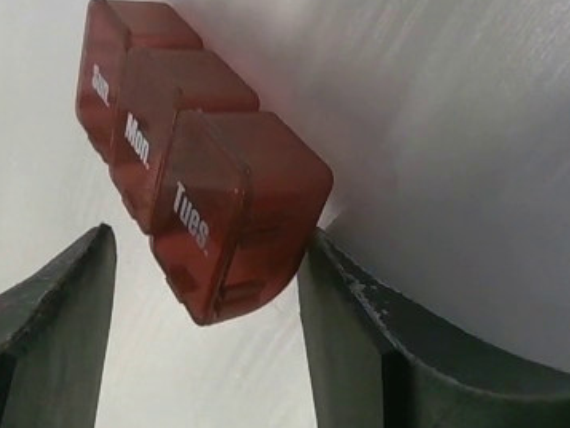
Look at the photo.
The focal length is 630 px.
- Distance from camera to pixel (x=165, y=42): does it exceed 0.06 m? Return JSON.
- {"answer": true}
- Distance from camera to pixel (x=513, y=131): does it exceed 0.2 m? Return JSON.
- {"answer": false}
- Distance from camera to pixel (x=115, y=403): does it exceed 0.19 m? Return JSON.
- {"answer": true}
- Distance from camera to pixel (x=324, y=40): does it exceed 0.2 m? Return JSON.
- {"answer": false}
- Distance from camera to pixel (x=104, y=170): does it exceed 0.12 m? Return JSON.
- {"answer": true}
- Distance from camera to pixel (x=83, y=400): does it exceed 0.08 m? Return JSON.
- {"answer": true}
